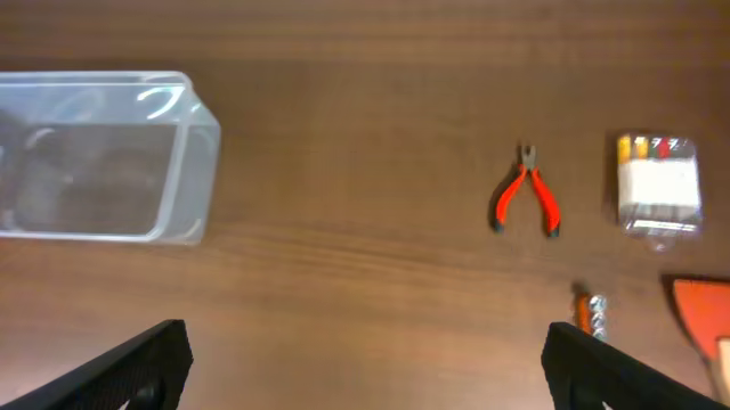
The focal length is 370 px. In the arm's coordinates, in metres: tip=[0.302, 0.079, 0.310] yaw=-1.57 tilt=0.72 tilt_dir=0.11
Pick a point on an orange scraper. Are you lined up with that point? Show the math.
Orange scraper: pixel (700, 294)
Spot straight below the gripper: (390, 318)
Error right in the picture ≈ 0.310 m
Error up in the picture ≈ 0.026 m
Picture right, in the arm's axes = (cos(yaw), sin(yaw)) = (cos(-1.57), sin(-1.57)) = (0.001, -1.000)
Picture up, in the arm's axes = (-sin(yaw), cos(yaw)) = (1.000, 0.001)
Move = error right × picture right + error up × picture up = 0.310 × (0.001, -1.000) + 0.026 × (1.000, 0.001) = (0.026, -0.310) m
New position = tip + move = (0.302, 0.079) + (0.026, -0.310) = (0.328, -0.231) m
Length of the move = √(0.026² + (-0.310)²) = 0.311 m
Lined up (within 0.02 m)? 0.311 ≥ 0.02, so no
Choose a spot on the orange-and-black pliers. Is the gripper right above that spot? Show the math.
Orange-and-black pliers: pixel (528, 153)
Spot straight below the gripper: (390, 318)
Error right in the picture ≈ 0.165 m
Error up in the picture ≈ 0.188 m
Picture right, in the arm's axes = (cos(yaw), sin(yaw)) = (cos(-1.57), sin(-1.57)) = (0.001, -1.000)
Picture up, in the arm's axes = (-sin(yaw), cos(yaw)) = (1.000, 0.001)
Move = error right × picture right + error up × picture up = 0.165 × (0.001, -1.000) + 0.188 × (1.000, 0.001) = (0.188, -0.165) m
New position = tip + move = (0.302, 0.079) + (0.188, -0.165) = (0.490, -0.086) m
Length of the move = √(0.188² + (-0.165)²) = 0.250 m
Lined up (within 0.02 m)? 0.250 ≥ 0.02, so no
